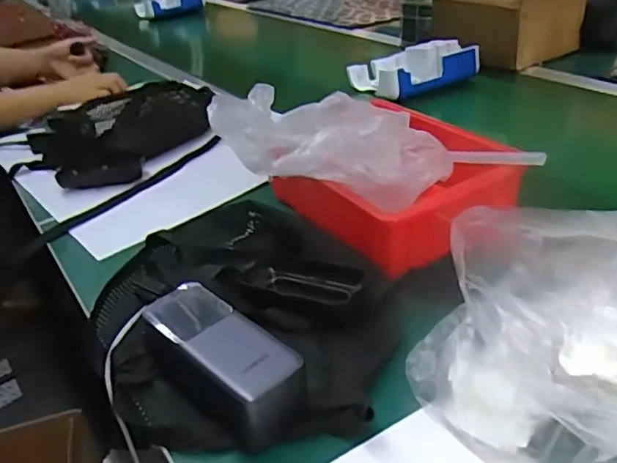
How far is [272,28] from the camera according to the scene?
2306 mm

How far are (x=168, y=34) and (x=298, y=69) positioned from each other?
2.794 ft

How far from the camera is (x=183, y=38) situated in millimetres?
1740

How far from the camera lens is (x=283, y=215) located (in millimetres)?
525

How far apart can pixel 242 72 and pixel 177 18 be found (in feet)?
2.147

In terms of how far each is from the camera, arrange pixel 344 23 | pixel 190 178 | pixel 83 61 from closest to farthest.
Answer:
pixel 190 178, pixel 83 61, pixel 344 23

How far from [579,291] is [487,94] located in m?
0.749

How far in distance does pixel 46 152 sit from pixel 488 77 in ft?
2.437

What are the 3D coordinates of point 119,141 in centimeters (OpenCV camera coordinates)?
(-26.2, -12.5, 78.8)

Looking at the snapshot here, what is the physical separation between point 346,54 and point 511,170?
204.8cm

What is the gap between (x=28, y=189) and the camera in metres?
0.745

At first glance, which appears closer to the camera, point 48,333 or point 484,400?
point 484,400

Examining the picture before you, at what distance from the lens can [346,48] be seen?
8.039ft

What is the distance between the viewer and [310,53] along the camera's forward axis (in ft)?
7.925

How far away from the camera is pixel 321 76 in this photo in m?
2.471

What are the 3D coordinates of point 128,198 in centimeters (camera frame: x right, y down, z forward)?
(-22.4, -4.1, 70.8)

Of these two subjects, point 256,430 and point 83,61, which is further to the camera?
point 83,61

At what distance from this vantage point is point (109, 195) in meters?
0.725

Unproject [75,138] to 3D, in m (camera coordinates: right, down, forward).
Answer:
(-0.333, -0.133, 0.815)

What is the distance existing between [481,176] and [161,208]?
1.297ft

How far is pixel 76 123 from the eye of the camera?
83.3 cm

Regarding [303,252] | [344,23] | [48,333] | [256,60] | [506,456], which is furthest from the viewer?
[256,60]

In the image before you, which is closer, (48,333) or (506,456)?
(506,456)
